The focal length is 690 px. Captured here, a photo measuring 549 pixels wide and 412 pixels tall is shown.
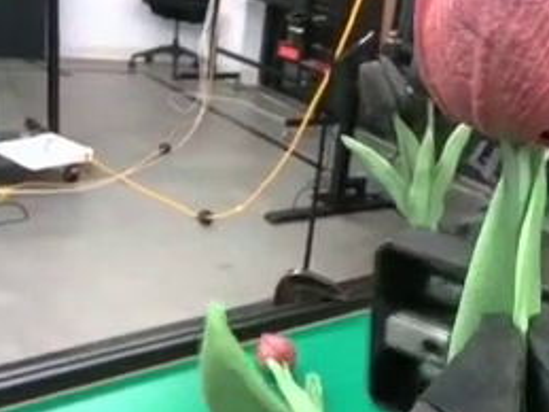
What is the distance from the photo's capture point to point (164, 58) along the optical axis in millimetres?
5759

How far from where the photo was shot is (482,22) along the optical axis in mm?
101

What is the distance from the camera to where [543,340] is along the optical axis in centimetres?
8.8

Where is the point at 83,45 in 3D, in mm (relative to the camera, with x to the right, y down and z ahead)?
(-1316, -1147, 5423)

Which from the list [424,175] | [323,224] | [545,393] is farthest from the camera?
[323,224]

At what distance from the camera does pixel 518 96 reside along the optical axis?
0.10 meters

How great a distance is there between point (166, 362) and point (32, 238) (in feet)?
7.62

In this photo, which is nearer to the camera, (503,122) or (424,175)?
(503,122)

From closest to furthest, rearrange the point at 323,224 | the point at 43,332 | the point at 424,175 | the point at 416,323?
the point at 416,323 < the point at 424,175 < the point at 43,332 < the point at 323,224

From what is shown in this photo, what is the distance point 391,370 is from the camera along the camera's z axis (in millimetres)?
180

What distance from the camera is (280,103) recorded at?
16.959 feet

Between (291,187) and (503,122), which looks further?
(291,187)

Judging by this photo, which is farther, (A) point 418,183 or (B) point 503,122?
(A) point 418,183

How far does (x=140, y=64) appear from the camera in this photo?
569.9 cm

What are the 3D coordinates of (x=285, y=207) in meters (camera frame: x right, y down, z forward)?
(0.067, 0.006, 3.393)

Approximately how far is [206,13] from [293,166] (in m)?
1.94

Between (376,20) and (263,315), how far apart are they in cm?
193.0

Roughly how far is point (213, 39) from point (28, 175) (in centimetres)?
242.4

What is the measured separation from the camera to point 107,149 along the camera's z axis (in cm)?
388.1

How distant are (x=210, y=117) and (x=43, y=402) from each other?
4170 mm

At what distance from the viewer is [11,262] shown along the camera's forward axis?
268.0 cm

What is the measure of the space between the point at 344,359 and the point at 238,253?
7.218 feet

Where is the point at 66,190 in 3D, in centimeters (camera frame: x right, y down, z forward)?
(-88.2, -6.6, 332.5)
